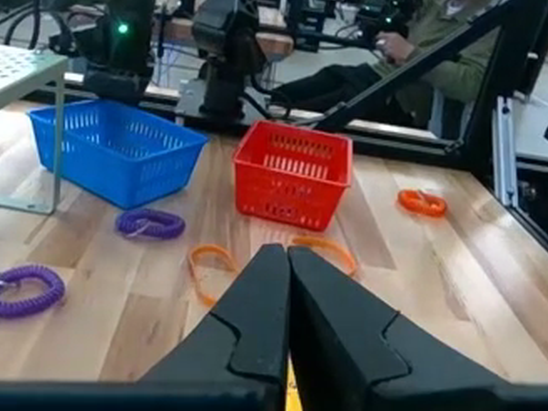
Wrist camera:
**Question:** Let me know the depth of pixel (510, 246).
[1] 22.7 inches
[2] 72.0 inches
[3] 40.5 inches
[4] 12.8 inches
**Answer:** [1]

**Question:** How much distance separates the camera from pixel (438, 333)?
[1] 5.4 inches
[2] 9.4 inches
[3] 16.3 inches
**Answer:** [3]

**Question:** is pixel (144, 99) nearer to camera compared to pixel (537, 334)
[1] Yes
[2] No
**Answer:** [2]

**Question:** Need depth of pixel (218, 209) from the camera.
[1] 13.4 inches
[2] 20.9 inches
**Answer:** [2]

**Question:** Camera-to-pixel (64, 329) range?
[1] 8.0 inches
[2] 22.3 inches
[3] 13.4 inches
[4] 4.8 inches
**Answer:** [3]

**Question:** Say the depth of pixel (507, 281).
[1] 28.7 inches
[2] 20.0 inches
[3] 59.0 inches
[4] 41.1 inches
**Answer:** [2]

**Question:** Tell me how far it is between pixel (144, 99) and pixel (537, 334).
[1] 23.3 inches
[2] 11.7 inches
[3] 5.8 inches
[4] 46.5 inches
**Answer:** [1]

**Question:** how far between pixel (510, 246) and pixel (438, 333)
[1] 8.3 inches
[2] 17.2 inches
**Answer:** [1]

